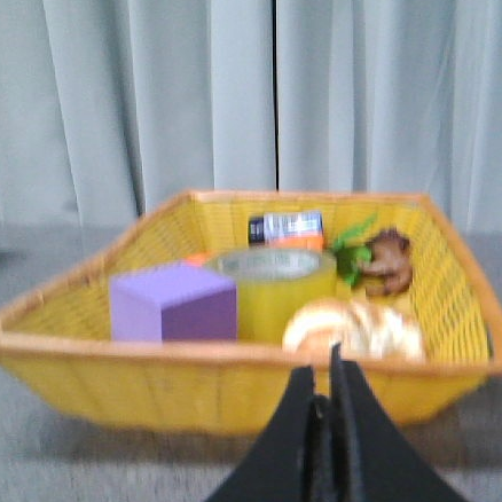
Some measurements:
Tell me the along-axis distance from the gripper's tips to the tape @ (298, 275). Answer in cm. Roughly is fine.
Roughly 31 cm.
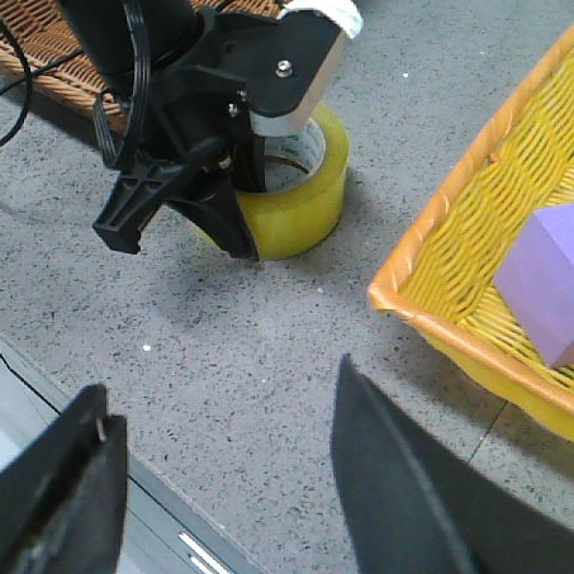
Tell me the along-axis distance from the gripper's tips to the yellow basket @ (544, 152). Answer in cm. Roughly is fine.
Roughly 31 cm.
